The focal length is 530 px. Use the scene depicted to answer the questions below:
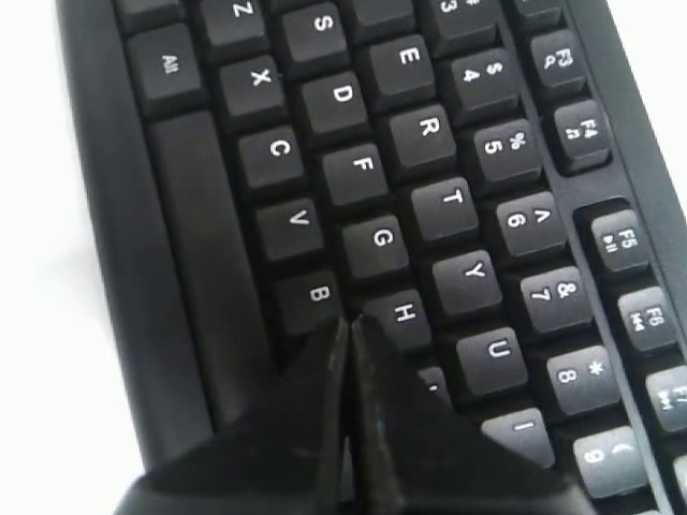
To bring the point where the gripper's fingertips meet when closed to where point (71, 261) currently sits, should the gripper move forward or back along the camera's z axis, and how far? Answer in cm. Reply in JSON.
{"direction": "forward", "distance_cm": 2.1}

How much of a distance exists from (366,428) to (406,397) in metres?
0.011

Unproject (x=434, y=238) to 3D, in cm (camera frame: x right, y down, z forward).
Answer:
(2.2, 0.1, 12.6)

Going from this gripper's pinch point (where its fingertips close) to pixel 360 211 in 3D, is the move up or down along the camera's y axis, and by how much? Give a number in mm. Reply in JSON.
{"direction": "up", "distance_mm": 39}

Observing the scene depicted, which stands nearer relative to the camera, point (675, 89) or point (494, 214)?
point (494, 214)

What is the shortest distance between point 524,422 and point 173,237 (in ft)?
0.303

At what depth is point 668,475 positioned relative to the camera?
0.119 metres

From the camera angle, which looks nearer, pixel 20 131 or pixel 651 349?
pixel 651 349

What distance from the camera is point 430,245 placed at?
0.415 feet

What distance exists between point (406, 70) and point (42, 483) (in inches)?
5.39

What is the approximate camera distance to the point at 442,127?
12.9cm

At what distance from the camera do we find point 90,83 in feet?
0.447

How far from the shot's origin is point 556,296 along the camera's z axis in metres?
0.123

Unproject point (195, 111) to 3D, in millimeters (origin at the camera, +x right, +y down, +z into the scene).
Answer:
(-37, -31, 133)

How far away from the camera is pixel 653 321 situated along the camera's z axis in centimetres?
12.2

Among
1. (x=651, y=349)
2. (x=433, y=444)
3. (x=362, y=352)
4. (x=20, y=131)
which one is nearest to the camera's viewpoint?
(x=433, y=444)

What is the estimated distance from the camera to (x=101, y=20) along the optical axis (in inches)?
5.41

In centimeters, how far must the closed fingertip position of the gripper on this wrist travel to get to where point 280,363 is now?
1.7

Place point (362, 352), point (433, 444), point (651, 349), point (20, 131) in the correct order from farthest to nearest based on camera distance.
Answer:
1. point (20, 131)
2. point (651, 349)
3. point (362, 352)
4. point (433, 444)

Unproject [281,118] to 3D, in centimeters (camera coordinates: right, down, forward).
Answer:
(-1.5, -2.9, 13.2)

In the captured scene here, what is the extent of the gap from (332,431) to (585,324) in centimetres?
7.8

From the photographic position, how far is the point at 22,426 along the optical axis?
0.135 metres

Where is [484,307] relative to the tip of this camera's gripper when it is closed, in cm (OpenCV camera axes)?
(3.1, -1.7, 0.3)

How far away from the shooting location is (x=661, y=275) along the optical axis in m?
0.127

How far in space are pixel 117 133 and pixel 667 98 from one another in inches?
5.81

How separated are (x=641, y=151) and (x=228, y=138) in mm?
102
